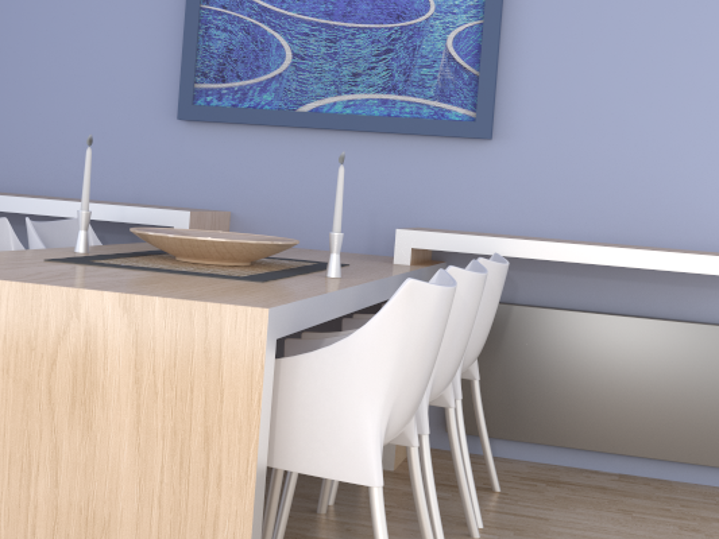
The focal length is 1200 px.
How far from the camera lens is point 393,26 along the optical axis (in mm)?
4537

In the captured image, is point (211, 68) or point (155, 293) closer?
point (155, 293)

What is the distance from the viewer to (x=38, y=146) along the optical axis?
496 cm

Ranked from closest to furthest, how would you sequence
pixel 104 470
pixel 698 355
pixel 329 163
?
pixel 104 470
pixel 698 355
pixel 329 163

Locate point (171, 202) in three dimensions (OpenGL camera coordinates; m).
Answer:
(-0.76, 0.27, -4.83)

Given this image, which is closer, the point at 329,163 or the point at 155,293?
the point at 155,293

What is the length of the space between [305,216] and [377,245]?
31 centimetres

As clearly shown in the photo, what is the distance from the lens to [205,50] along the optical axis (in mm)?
4705

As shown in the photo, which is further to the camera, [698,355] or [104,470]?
[698,355]

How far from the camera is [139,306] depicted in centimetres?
238

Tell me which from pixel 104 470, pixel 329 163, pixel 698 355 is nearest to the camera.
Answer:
pixel 104 470

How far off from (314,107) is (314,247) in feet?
1.81

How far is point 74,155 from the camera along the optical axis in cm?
492

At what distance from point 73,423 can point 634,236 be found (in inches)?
103

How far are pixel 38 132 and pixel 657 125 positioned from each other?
2497 mm

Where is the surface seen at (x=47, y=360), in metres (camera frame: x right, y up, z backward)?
(-0.64, -0.19, -2.43)

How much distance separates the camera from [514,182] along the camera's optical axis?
4.53 metres

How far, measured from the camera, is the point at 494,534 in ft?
11.6

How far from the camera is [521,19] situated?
4500mm

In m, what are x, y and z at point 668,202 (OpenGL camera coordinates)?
(1.12, 0.24, -4.42)

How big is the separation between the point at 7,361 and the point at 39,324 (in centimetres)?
11

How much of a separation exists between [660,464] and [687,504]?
36 centimetres

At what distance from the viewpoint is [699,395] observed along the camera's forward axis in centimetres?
435
